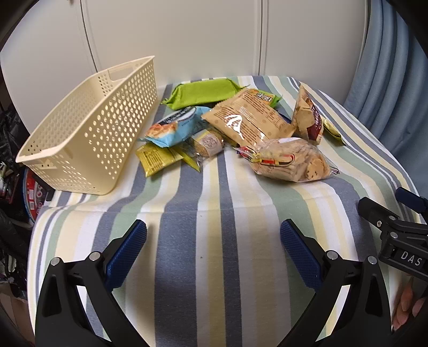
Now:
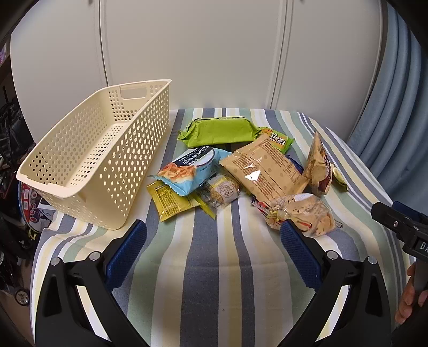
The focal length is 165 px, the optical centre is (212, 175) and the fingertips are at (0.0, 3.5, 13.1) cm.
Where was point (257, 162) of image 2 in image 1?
[238, 111]
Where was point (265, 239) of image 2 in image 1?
[252, 186]
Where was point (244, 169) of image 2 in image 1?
[225, 119]
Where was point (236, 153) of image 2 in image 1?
[217, 106]
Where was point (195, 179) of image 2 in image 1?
[176, 133]
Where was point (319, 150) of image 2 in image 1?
[304, 98]
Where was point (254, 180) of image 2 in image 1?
[236, 129]
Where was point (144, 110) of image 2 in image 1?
[128, 80]
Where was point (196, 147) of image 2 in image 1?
[180, 108]
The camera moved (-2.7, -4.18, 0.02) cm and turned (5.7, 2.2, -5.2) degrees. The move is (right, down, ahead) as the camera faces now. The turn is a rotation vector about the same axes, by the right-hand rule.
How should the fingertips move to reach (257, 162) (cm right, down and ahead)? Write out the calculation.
Same point in image 1: (238, 111)
Lens distortion: too large to triangulate
Estimated depth: about 20.6 cm
Right of the camera: about 5.8 cm
Down from the camera: about -1.6 cm
Offset = (right, down, depth) - fingertips = (5.8, -1.6, 20.6) - (0.0, 3.5, 13.1) = (5.8, -5.1, 7.5) cm
Between the fingers? no
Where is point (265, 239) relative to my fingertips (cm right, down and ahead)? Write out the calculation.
Same point in image 1: (252, 186)
Lens distortion: too large to triangulate
Estimated depth: about 17.2 cm
Right of the camera: about 6.1 cm
Down from the camera: about 7.3 cm
Offset = (right, down, depth) - fingertips = (6.1, 7.3, 17.2) - (0.0, 3.5, 13.1) = (6.1, 3.8, 4.1) cm
Between the fingers? no
